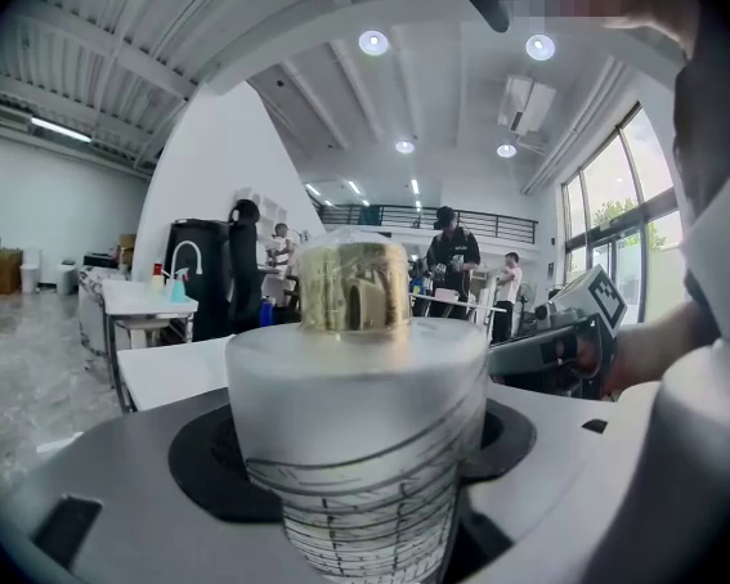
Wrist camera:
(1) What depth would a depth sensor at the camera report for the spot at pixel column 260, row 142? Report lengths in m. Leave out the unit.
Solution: 2.52
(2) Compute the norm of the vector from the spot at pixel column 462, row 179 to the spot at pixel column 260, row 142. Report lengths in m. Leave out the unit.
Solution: 6.06
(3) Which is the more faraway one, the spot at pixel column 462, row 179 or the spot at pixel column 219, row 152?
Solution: spot at pixel column 462, row 179
